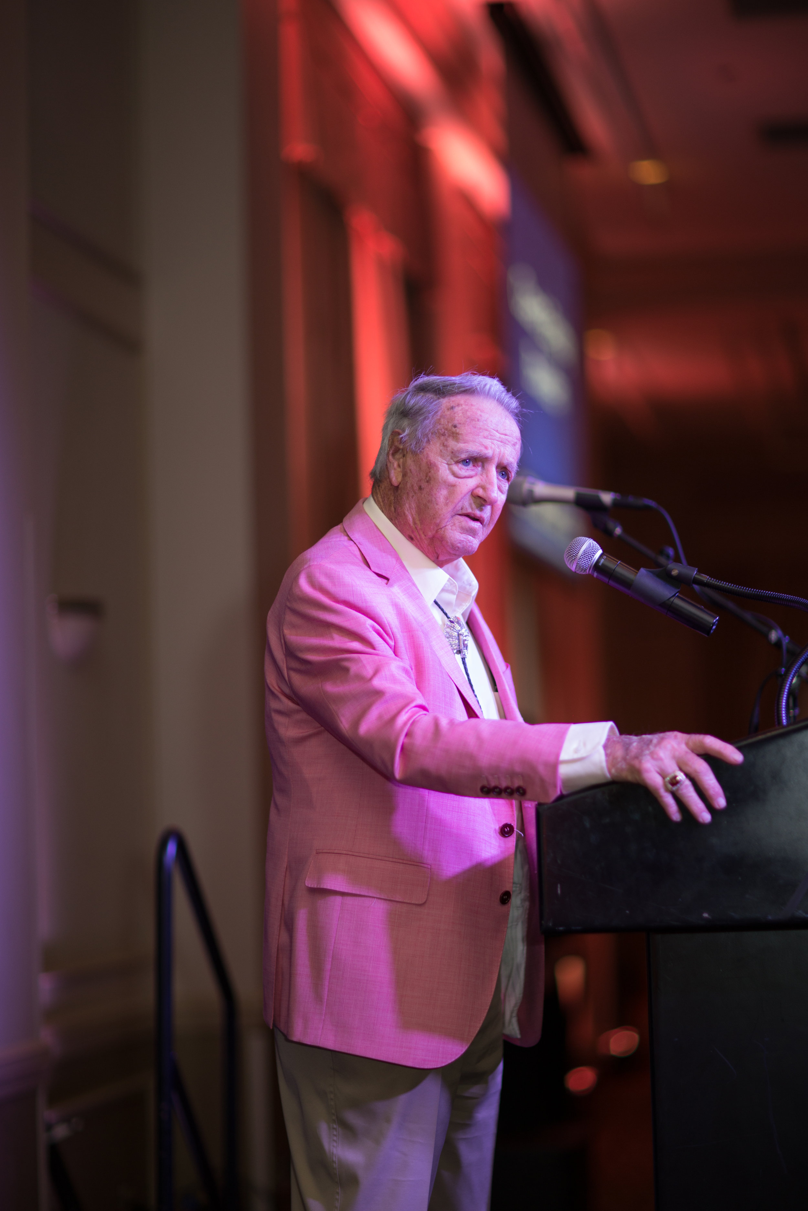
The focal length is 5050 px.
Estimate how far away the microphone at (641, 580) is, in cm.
575.8
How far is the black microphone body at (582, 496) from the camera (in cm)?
608.9
